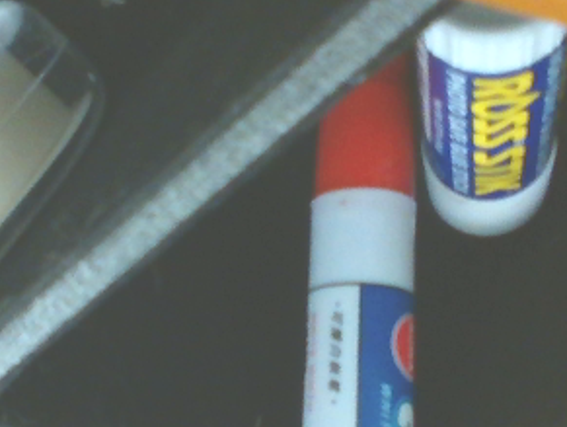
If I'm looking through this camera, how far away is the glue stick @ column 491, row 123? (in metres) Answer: It's roughly 0.158 m from the lens.
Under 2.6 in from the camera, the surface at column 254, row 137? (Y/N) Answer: N
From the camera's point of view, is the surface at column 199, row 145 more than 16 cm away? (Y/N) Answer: N
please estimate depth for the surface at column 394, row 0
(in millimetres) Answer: About 104 mm.
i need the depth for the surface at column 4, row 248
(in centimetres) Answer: Approximately 17.0 cm.
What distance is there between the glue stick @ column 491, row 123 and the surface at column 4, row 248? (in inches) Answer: Estimated: 2.8 in.
